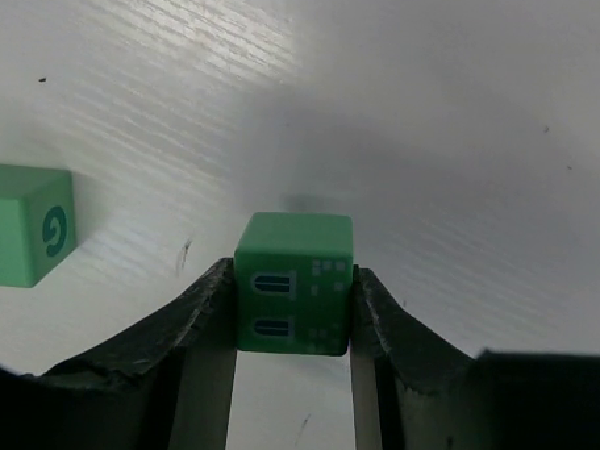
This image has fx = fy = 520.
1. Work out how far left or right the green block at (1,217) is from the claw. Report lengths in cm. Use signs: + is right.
-8.6
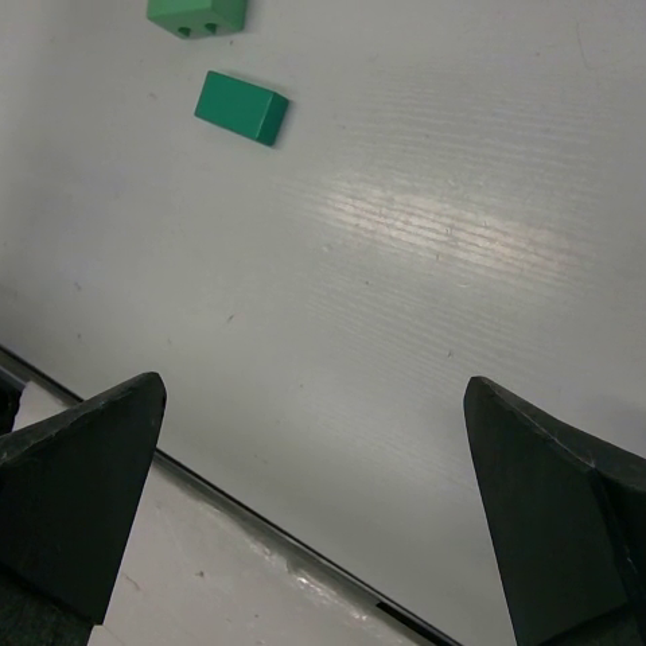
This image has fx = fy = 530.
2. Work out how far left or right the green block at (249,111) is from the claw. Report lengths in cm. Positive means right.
-4.5
